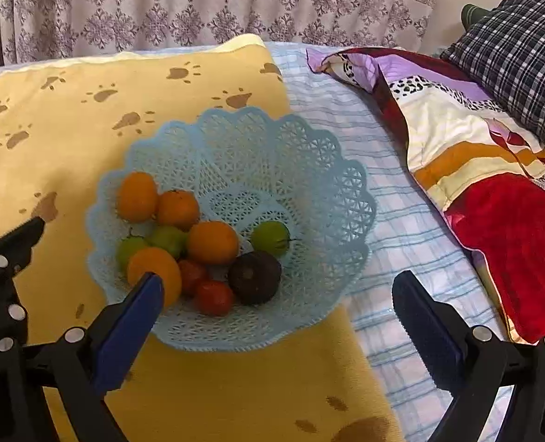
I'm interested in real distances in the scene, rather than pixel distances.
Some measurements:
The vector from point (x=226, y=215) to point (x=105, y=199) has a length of 10.7 centimeters.
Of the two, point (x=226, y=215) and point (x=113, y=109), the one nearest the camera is point (x=226, y=215).
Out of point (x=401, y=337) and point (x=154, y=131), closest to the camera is point (x=401, y=337).
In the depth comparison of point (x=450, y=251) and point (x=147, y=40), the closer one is point (x=450, y=251).
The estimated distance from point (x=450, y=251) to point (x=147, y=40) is 95.0 centimeters.
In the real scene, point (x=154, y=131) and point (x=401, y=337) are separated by 33.6 centimeters, point to point.
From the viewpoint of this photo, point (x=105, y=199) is 20.3 centimeters away.
